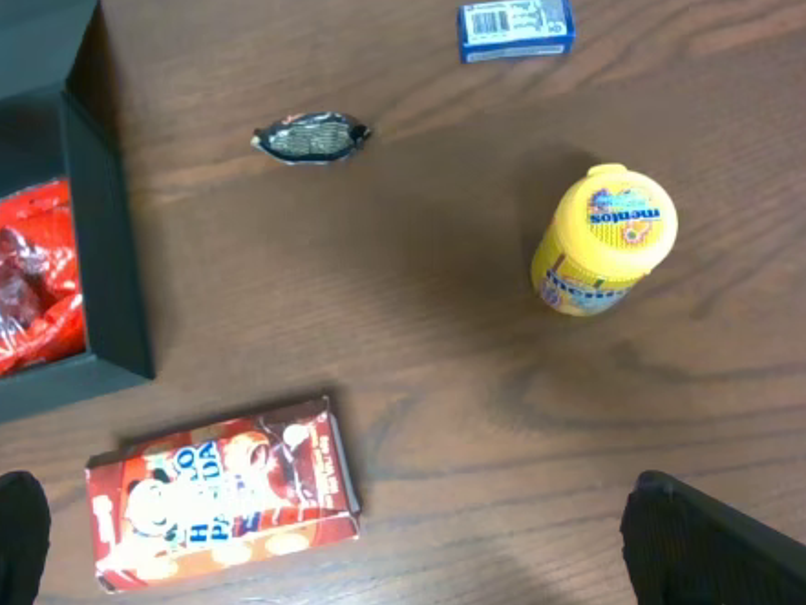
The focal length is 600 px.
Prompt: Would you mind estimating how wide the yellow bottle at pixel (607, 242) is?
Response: 0.054 metres

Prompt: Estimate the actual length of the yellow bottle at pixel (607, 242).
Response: 0.091 metres

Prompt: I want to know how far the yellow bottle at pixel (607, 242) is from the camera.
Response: 0.287 metres

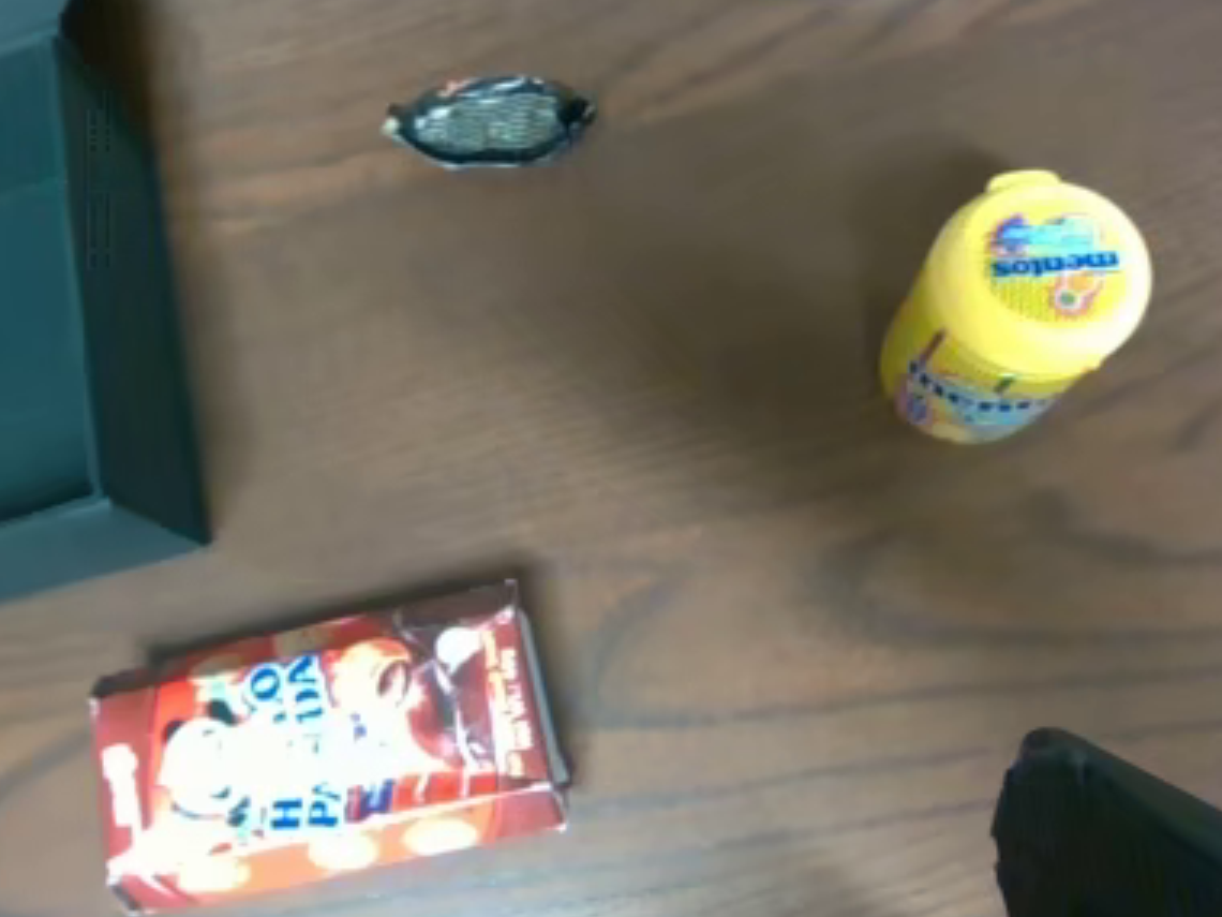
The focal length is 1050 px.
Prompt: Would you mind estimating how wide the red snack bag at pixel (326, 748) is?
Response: 0.075 metres

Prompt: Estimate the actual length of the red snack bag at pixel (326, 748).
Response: 0.140 metres

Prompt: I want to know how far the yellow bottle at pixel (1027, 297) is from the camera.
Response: 0.281 metres

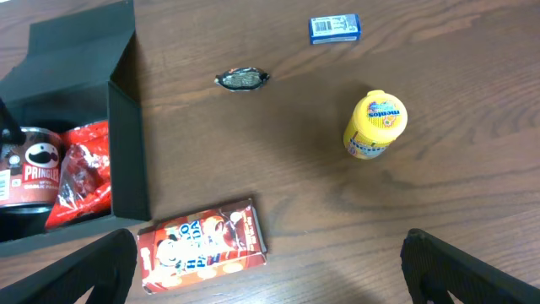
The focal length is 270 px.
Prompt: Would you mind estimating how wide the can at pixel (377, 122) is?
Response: 0.055 metres

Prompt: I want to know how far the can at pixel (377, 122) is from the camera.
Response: 0.292 metres

